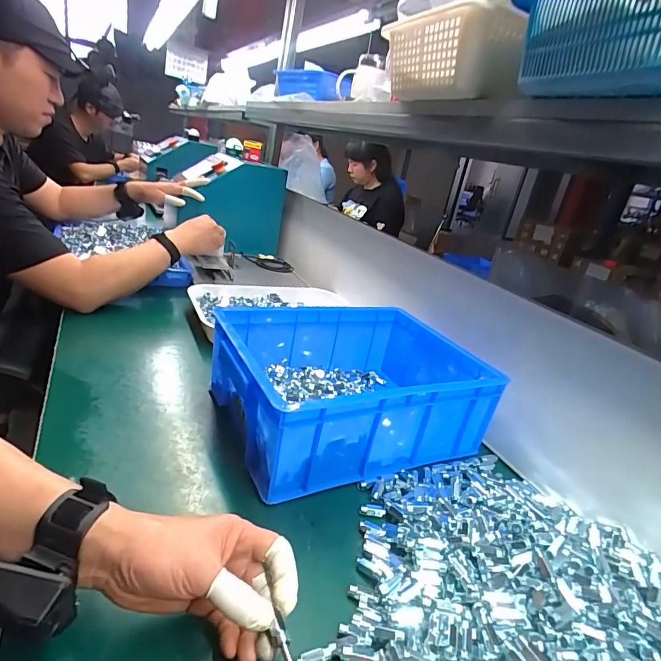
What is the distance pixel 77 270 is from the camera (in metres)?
0.746

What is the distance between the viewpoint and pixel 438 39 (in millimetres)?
559

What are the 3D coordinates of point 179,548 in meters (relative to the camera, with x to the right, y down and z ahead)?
(-0.104, 0.151, 0.294)

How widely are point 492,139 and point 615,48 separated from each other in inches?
6.43

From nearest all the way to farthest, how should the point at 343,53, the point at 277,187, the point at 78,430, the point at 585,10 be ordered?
the point at 585,10
the point at 78,430
the point at 277,187
the point at 343,53

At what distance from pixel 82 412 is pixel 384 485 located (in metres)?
0.386

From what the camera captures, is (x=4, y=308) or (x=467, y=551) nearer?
(x=467, y=551)

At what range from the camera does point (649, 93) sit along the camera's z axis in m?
0.354

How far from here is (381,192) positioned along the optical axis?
7.298 ft

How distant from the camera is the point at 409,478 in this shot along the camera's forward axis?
0.517 meters

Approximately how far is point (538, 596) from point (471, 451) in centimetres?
24.6

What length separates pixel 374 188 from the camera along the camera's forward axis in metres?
2.242

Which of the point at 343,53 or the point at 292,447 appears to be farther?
the point at 343,53

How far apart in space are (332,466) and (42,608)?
11.46 inches

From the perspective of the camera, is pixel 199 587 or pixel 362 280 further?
pixel 362 280

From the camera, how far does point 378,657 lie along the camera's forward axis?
323 mm

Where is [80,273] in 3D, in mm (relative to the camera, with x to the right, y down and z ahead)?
(-439, -100, 746)

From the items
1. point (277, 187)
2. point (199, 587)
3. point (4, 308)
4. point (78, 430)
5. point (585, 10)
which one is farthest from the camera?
point (277, 187)

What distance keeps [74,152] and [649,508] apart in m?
2.438

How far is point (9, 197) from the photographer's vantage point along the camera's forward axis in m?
0.731

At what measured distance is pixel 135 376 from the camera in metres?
0.632

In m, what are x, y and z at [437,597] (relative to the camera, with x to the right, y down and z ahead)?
(0.092, 0.231, 0.368)

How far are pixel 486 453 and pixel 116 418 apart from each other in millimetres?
505
